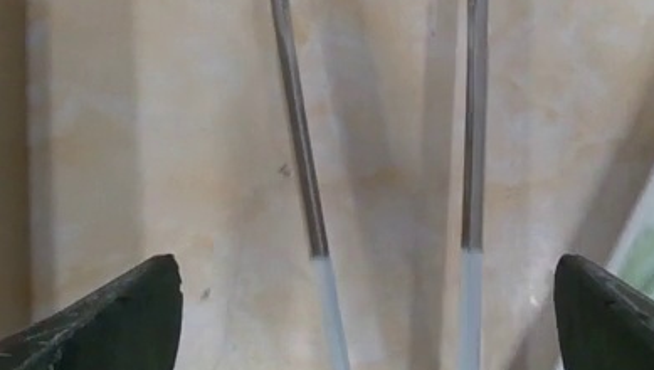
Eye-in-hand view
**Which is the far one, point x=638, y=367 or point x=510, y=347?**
Point x=510, y=347 sits farther back.

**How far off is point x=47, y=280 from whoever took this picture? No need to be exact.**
It's 0.24 meters away.

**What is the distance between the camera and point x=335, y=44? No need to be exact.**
0.23 meters or so.

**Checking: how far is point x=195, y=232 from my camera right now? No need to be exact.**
Looks like 0.24 meters.

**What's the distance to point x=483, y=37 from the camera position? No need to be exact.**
Maybe 0.23 meters.

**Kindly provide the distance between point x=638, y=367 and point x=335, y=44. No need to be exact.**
They're about 0.16 meters apart.

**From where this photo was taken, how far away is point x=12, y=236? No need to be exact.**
About 0.23 meters from the camera.

